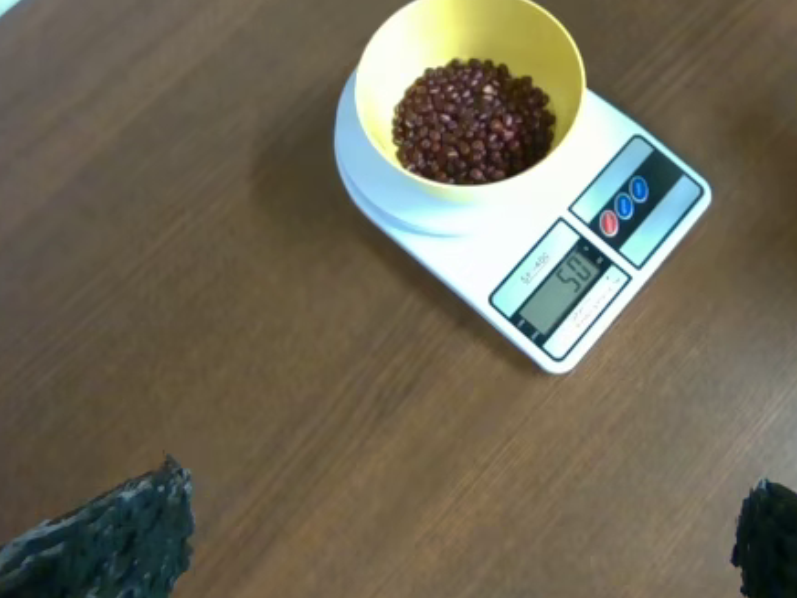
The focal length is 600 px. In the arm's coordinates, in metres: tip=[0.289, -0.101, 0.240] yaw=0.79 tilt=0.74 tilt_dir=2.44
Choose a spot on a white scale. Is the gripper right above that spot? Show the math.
White scale: pixel (549, 262)
Where the gripper would land: (504, 484)
Offset right in the image: about 0.028 m
Offset up in the image: about 0.125 m
Image right, in the arm's axes = (cos(yaw), sin(yaw)) = (cos(0.79), sin(0.79)) = (0.704, 0.710)
Image up, in the arm's axes = (-sin(yaw), cos(yaw)) = (-0.710, 0.704)
Move = offset right * image right + offset up * image up = 0.028 * (0.704, 0.710) + 0.125 * (-0.710, 0.704) = (-0.069, 0.108) m
Target = tip + move = (0.289, -0.101) + (-0.069, 0.108) = (0.220, 0.007) m
Length of the move = sqrt((-0.069)^2 + 0.108^2) = 0.128 m
Lined up (within 0.02 m)? 0.128 >= 0.02, so no
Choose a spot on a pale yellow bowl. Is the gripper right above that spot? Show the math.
Pale yellow bowl: pixel (470, 22)
Where the gripper would land: (504, 484)
Offset right in the image: about -0.016 m
Offset up in the image: about 0.253 m
Image right, in the arm's axes = (cos(yaw), sin(yaw)) = (cos(0.79), sin(0.79)) = (0.704, 0.710)
Image up, in the arm's axes = (-sin(yaw), cos(yaw)) = (-0.710, 0.704)
Move = offset right * image right + offset up * image up = -0.016 * (0.704, 0.710) + 0.253 * (-0.710, 0.704) = (-0.191, 0.167) m
Target = tip + move = (0.289, -0.101) + (-0.191, 0.167) = (0.098, 0.066) m
Length of the move = sqrt((-0.191)^2 + 0.167^2) = 0.254 m
Lined up (within 0.02 m)? 0.254 >= 0.02, so no
